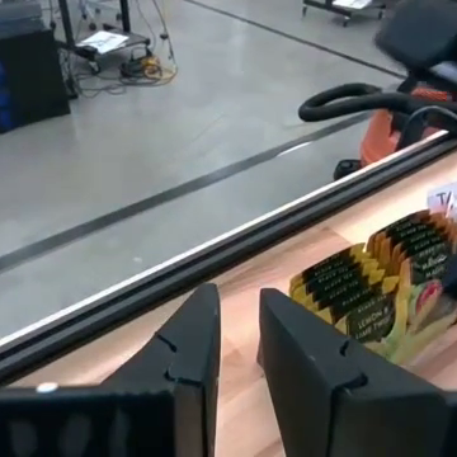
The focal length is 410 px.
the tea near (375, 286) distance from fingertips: 174 millimetres
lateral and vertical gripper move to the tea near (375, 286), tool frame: right: 94 millimetres and down: 63 millimetres
